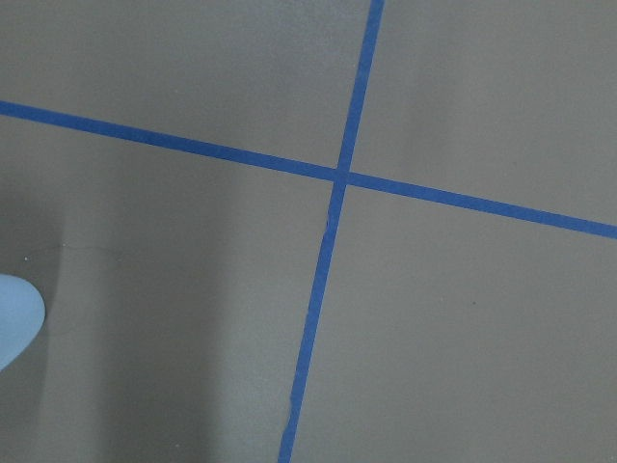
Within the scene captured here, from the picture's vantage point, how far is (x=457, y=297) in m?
0.362

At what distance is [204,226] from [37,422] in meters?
0.202

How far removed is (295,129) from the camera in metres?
0.343

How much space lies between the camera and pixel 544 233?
363 millimetres

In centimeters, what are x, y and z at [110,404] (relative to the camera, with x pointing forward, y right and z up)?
(34.9, -15.6, -13.7)

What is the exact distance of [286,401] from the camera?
35.9 cm

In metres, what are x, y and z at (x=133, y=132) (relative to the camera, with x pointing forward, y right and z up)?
(0.334, -0.132, 0.073)

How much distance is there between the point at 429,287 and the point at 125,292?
9.43 inches

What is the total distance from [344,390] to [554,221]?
220 millimetres

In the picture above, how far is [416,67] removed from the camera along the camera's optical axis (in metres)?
0.345

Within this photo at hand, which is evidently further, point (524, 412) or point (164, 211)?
point (524, 412)

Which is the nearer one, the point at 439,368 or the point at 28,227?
the point at 28,227

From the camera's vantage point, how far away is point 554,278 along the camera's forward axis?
1.204ft

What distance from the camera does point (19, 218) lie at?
33.4 centimetres

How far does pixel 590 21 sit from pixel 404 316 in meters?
0.278

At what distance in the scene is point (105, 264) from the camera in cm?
34.1

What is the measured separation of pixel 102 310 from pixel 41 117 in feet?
0.496

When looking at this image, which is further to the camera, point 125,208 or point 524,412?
point 524,412

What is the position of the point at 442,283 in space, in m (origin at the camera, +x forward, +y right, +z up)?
(0.360, 0.109, -0.043)

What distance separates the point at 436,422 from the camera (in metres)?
0.370

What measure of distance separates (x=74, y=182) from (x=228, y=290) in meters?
0.141
